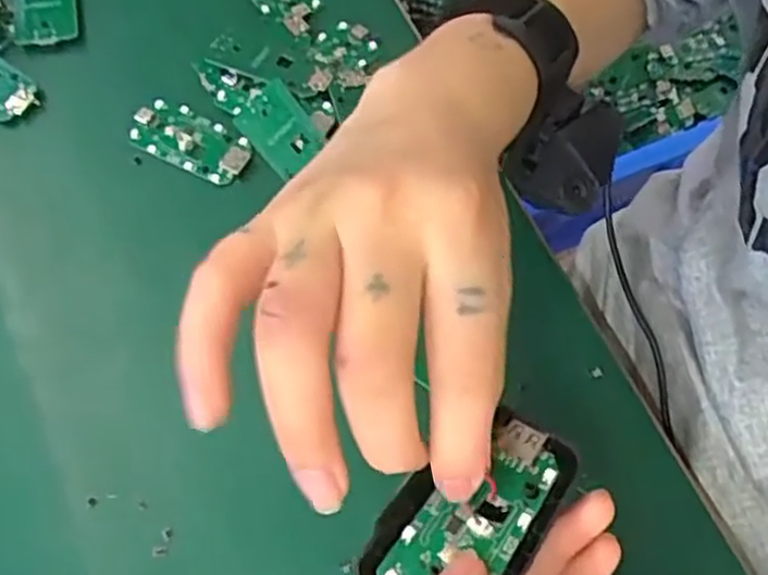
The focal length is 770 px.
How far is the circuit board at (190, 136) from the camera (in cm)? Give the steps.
Edge pixels: (134, 114), (247, 166)
True size ≈ 6.3 cm
Size in pixels = sqrt((247 - 134)^2 + (166 - 114)^2) = 124 px
Depth = focal length * true size / size in pixels = 770 * 6.3 / 124 = 39.1 cm
